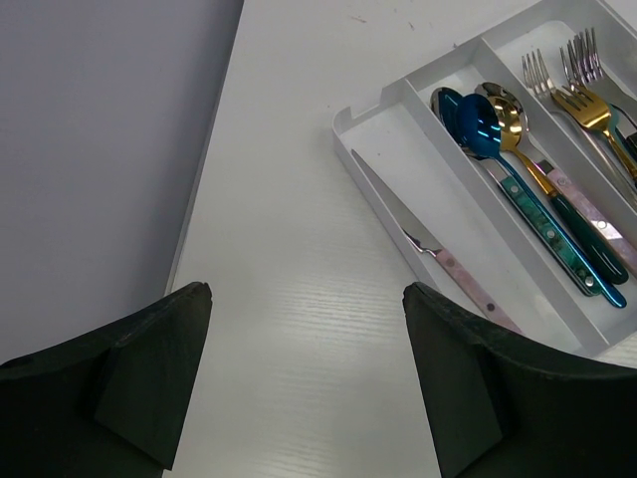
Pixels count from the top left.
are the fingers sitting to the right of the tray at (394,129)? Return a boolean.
False
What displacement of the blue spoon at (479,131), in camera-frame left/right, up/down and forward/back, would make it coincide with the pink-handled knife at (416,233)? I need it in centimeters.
Left: 5.0 centimetres, then down: 8.3 centimetres, then forward: 1.0 centimetres.
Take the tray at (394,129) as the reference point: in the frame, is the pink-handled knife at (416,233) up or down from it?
Down.
